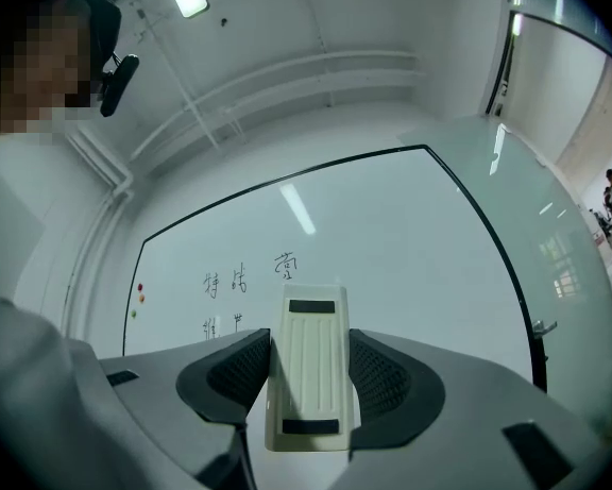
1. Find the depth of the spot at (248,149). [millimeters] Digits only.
1419
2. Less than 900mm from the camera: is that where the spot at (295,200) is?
yep
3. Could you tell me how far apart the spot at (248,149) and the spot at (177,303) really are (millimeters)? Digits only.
1545
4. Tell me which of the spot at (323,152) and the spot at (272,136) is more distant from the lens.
spot at (272,136)
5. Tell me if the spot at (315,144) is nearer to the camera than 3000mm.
yep
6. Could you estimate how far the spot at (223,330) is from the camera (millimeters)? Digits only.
290
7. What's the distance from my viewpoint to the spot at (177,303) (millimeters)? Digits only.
358
